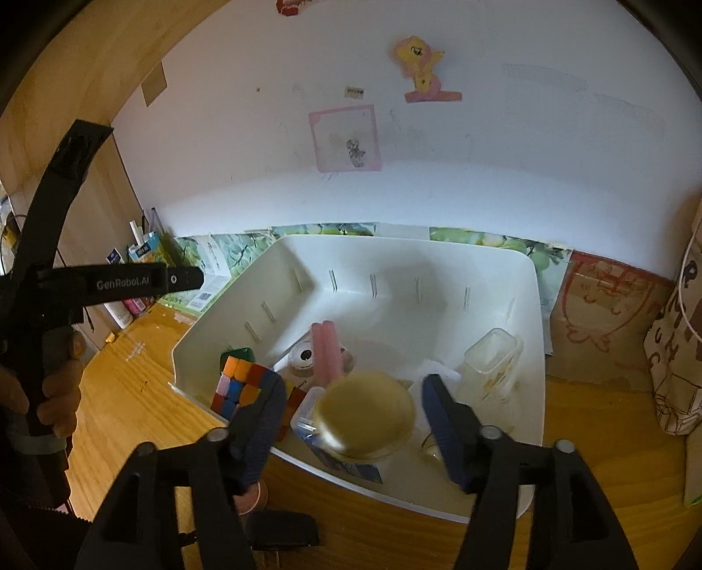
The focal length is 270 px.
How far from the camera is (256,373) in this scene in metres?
0.199

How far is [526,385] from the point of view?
167 millimetres

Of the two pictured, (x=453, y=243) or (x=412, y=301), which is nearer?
(x=453, y=243)

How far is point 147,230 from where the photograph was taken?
1.501ft

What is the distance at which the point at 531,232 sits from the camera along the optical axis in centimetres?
21.7

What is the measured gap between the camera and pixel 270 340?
330 millimetres

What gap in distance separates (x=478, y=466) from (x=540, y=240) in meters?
0.243

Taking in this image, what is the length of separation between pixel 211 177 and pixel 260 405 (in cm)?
38.3

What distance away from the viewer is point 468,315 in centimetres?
29.9

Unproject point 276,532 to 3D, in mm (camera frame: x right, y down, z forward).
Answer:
(-60, 168, 145)

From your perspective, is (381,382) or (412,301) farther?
(412,301)

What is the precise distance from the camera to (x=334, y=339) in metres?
0.246

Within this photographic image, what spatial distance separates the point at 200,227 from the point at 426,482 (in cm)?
50.3

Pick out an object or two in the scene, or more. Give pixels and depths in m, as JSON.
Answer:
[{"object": "round tin", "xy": [366, 418], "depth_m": 0.101}, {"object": "white plastic bin", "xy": [438, 263], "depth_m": 0.283}]

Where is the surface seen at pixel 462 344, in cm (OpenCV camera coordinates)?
(11.5, 3.8, 27.4)

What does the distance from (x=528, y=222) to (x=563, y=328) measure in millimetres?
137

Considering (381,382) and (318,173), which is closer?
(381,382)

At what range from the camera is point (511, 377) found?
0.699ft
